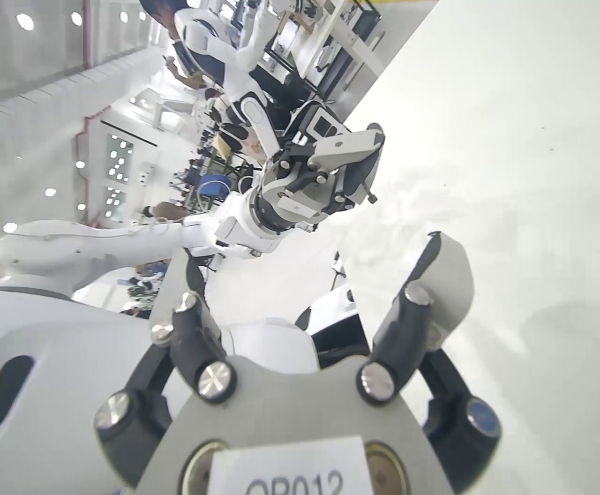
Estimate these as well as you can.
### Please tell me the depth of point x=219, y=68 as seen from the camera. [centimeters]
133.0 centimeters

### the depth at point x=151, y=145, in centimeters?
475.1 centimeters

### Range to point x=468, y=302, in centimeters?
8.0 centimeters

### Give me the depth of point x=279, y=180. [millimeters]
189 millimeters

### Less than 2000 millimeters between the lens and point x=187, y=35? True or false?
true

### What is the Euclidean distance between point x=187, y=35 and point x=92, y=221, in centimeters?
567.5 centimeters

